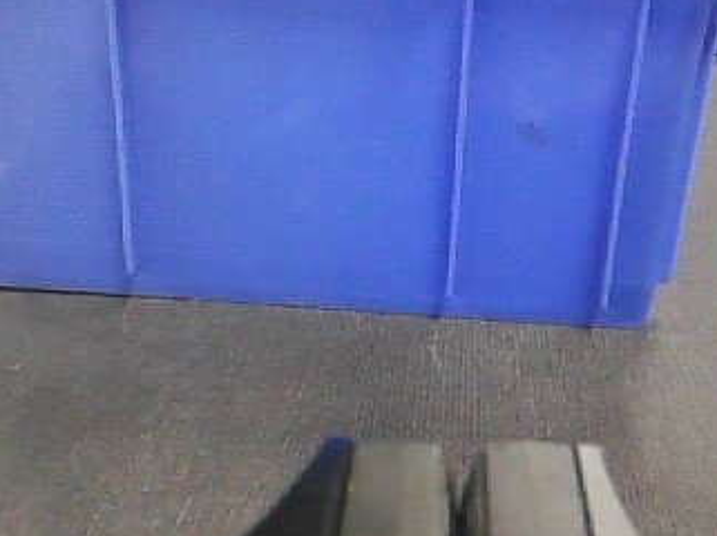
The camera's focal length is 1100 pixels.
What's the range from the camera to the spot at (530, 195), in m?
The camera is 0.454 metres from the spot at (530, 195).
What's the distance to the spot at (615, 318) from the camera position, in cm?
About 47.7 centimetres.
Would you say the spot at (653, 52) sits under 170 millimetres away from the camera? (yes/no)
No.
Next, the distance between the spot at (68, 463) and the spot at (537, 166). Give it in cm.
I'd say 21.3 centimetres.
